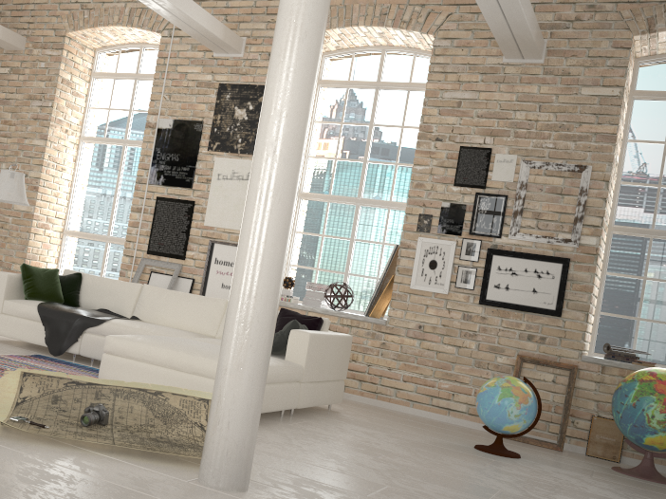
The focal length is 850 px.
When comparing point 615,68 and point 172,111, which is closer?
point 615,68

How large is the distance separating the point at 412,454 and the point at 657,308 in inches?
143

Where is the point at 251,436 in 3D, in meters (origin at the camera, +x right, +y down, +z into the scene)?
(-0.37, 0.86, 3.90)

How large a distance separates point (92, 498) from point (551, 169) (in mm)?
6037

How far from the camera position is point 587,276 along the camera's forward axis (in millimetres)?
8066

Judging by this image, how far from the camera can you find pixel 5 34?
33.4 ft

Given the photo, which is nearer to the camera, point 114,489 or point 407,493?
point 114,489

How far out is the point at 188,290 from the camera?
930cm

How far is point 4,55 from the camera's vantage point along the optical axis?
10652 mm

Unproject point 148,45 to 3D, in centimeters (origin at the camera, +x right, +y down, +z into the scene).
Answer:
(-235, -264, 1067)

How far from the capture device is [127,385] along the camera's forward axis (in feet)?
16.6

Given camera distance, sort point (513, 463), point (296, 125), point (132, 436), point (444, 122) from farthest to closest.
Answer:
point (444, 122) > point (513, 463) > point (132, 436) > point (296, 125)

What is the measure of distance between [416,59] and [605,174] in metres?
2.49

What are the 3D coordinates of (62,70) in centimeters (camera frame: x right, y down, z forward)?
(-342, -229, 1036)

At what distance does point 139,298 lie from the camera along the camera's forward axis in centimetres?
804

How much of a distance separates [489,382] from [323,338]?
130 centimetres

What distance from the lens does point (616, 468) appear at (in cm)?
728

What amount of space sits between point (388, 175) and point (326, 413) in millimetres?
3201

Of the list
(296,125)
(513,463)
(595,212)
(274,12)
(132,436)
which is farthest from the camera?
(274,12)

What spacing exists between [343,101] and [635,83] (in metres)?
2.89

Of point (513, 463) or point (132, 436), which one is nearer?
point (132, 436)

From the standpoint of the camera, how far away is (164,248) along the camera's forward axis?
374 inches

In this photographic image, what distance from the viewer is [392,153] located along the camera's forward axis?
9.51 meters
